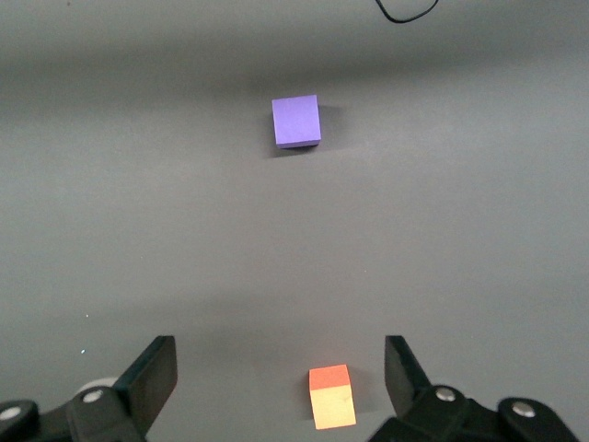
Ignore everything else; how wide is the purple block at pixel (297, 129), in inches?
2.4 inches or so.
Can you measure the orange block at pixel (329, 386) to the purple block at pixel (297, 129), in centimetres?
About 38.0 centimetres, straight-line.
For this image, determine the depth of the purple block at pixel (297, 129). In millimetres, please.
Looks like 490 millimetres.
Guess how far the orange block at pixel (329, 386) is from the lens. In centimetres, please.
Looks like 53.3 centimetres.
